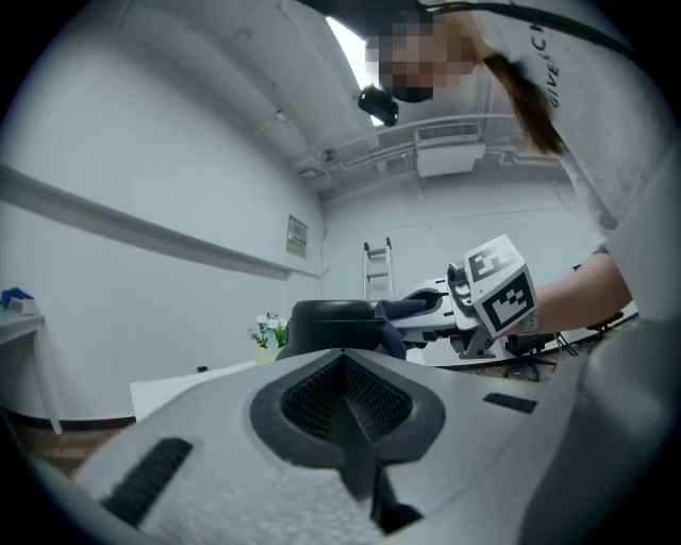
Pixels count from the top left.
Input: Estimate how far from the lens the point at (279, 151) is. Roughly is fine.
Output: Depth: 199 centimetres.
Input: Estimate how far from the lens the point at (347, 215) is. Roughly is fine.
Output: Depth: 286 centimetres.
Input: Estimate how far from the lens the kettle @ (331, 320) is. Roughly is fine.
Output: Depth: 13 centimetres.
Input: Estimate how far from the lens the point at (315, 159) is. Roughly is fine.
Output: Depth: 219 centimetres.
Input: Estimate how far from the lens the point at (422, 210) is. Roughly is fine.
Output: Depth: 230 centimetres.
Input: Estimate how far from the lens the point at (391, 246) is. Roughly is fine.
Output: Depth: 239 centimetres.
